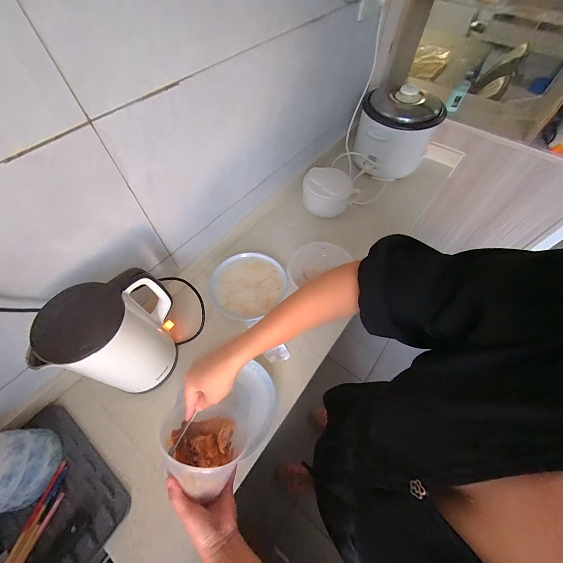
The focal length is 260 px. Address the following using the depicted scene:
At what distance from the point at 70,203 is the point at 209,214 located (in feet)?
0.980

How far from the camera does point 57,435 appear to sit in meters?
0.512

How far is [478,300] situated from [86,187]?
0.533m

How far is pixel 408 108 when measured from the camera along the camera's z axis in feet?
2.531

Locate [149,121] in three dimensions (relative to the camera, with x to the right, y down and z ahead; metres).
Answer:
(-0.219, -0.264, 0.431)

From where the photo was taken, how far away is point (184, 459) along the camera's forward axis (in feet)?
1.309

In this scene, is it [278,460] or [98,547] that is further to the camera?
[278,460]

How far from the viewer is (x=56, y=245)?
414mm

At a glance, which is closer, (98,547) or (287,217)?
(98,547)

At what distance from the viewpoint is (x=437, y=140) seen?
91.3cm

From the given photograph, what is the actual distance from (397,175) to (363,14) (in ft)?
1.425

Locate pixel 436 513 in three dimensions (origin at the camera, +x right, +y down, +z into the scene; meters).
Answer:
(0.118, 0.176, 0.198)

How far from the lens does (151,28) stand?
368 mm

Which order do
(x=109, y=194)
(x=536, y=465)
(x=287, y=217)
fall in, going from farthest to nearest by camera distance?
(x=287, y=217)
(x=109, y=194)
(x=536, y=465)

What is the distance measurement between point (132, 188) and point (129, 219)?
5.9 cm

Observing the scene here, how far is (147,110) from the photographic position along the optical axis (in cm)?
41.6

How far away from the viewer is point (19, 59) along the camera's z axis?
0.282 metres

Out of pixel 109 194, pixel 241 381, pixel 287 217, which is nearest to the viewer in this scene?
pixel 109 194

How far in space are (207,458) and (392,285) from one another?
377 millimetres

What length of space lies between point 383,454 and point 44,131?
539mm

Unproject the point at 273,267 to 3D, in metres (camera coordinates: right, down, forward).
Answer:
(-0.022, -0.038, 0.689)

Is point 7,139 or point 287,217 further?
point 287,217

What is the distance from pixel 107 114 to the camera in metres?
0.370
